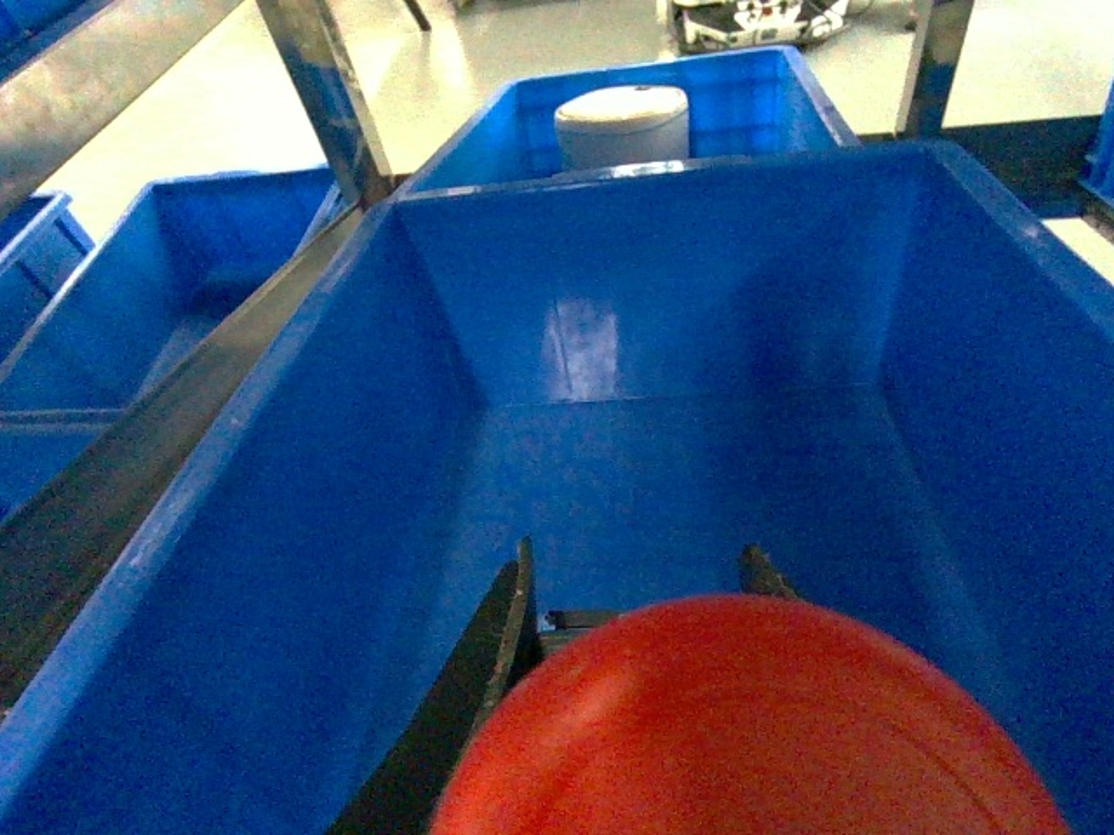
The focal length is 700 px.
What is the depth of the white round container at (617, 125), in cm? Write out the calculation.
True span ≈ 14.0 cm
Edge pixels: (555, 132), (688, 118)
Span in the image = √((688 − 555)² + (132 − 118)²) = 134 px
Depth = focal length × true span ÷ span in the image = 700 × 14.0 ÷ 134 = 73.1 cm
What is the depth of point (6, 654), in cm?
42.3
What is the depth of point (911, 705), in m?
0.061
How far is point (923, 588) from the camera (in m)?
0.372
